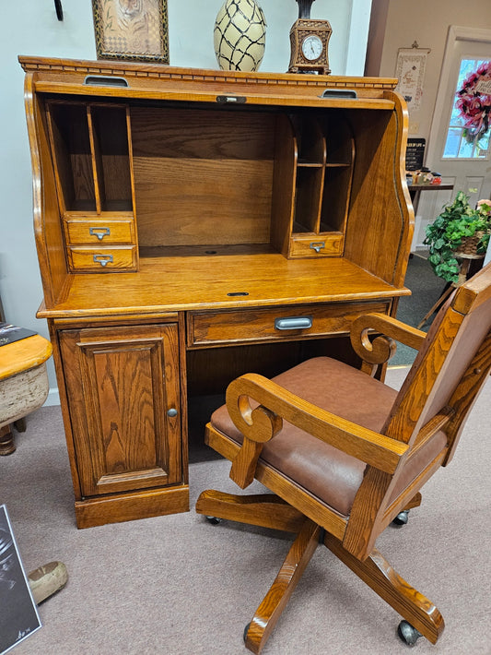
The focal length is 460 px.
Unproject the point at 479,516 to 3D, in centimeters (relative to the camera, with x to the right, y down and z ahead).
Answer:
(88, 71, 171)

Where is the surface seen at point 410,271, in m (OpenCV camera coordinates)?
(1.59, -0.54, 4.39)

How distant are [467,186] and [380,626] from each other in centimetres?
532

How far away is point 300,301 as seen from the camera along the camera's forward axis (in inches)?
55.1

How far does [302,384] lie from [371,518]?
526 millimetres

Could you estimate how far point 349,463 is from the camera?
3.65ft

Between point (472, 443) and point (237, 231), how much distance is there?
147 cm

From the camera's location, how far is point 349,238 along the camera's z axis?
5.78ft

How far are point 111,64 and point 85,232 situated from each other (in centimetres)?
50

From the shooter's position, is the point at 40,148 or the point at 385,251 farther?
the point at 385,251

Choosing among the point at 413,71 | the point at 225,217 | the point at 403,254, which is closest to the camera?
the point at 403,254

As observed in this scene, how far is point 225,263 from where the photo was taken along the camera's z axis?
1.68 meters

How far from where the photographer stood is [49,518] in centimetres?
163

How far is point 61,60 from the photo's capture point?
1.27 m

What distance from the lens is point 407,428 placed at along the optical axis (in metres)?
0.88

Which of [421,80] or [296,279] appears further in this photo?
[421,80]

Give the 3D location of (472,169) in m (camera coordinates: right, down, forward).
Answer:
(2.66, -1.85, 5.34)

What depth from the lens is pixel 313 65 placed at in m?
1.55

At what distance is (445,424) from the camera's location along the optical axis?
1.19 meters

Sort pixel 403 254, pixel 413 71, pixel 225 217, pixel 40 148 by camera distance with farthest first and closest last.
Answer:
pixel 413 71, pixel 225 217, pixel 403 254, pixel 40 148

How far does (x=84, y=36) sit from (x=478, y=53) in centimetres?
478

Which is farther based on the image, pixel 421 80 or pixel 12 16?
pixel 421 80

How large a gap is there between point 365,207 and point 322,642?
4.54 ft
